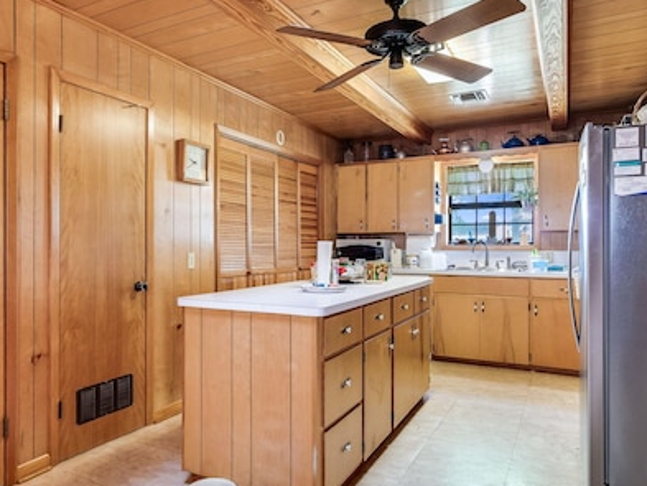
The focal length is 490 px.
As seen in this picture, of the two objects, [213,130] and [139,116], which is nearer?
[139,116]

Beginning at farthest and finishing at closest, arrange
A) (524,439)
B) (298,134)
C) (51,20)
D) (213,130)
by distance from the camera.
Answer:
(298,134) > (213,130) > (524,439) > (51,20)

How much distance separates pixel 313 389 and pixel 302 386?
55mm

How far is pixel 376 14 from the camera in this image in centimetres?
277

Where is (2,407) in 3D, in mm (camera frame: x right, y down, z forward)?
(-1567, 804, 2238)

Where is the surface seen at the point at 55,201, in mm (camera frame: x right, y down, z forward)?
(-1410, -213, 2454)

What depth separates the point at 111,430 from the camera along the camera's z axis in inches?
110

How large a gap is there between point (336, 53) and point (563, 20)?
134 cm

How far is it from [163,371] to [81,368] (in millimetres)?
676

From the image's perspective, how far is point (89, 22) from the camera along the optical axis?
2686 millimetres

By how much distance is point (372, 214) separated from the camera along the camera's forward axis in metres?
5.66

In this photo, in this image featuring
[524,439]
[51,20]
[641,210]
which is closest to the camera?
[641,210]

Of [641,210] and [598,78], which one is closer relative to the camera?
[641,210]

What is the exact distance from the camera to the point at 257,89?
13.1 feet

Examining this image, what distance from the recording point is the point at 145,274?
3.04 meters

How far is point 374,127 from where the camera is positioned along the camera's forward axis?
5.36m

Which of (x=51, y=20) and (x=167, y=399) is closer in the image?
(x=51, y=20)

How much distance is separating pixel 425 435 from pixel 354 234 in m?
3.12

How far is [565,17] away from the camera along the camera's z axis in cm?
265

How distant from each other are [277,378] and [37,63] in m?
1.99

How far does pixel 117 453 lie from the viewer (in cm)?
263

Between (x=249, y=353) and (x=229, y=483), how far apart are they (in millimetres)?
598

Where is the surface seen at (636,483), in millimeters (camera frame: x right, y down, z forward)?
(1301, 1010, 2105)
